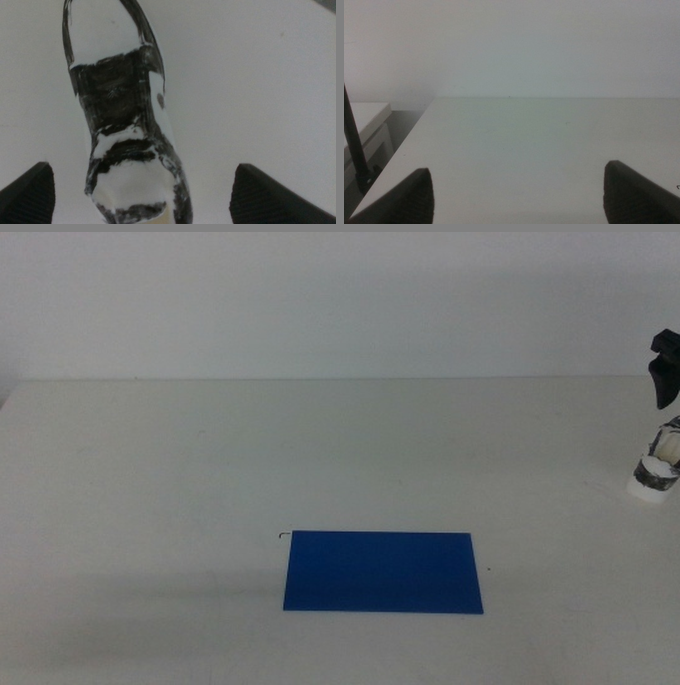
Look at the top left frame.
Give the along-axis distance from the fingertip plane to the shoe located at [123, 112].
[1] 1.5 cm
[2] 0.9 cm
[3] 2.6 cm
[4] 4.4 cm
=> [4] 4.4 cm
